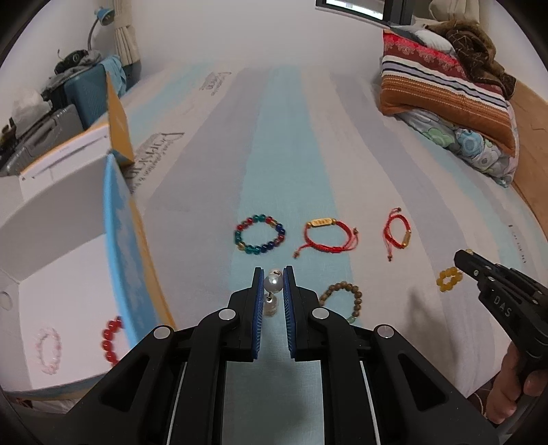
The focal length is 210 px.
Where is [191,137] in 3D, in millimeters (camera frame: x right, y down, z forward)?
(-189, -207, 443)

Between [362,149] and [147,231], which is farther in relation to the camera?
[362,149]

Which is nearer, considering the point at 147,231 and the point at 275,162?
the point at 147,231

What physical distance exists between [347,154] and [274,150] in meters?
0.17

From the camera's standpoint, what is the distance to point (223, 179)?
34.4cm

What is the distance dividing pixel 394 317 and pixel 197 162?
1.348ft

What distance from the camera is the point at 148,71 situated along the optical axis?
805 millimetres

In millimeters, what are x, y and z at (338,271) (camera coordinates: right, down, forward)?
(82, 57, 245)

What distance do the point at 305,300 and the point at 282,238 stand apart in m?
0.18

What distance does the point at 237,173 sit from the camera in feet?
1.17

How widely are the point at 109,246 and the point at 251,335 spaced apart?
122 millimetres

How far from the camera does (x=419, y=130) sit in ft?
2.13

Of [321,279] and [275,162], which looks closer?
[321,279]

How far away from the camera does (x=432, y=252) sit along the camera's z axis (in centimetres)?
27.2

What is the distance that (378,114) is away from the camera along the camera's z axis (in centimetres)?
67.5

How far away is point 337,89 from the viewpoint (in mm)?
761

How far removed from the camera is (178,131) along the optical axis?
0.47 m

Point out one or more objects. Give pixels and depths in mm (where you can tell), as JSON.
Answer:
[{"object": "pink bead ring", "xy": [47, 345]}, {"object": "bed", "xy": [295, 144], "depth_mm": 440}, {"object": "open box", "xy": [123, 246], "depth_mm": 140}, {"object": "wooden bead bracelet", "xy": [340, 298]}, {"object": "red string bracelet", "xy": [329, 236]}, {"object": "red bead ring", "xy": [109, 337]}]
